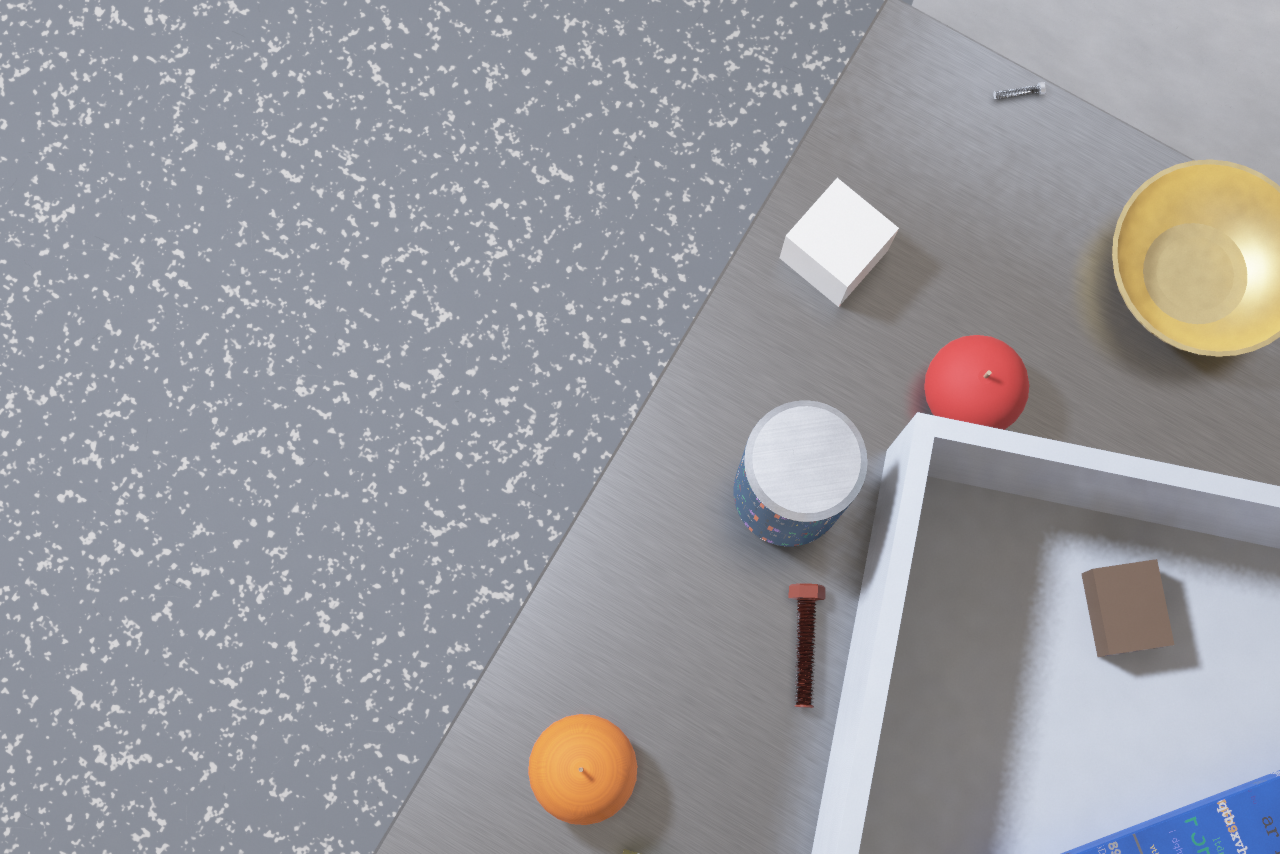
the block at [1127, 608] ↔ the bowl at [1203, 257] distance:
228 mm
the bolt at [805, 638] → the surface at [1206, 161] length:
373 mm
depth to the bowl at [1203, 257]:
1091 mm
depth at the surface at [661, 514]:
1066 mm
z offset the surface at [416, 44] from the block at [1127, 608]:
815 mm
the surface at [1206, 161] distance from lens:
1064 mm
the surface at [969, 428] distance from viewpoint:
954 mm
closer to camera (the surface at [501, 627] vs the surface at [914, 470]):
the surface at [914, 470]
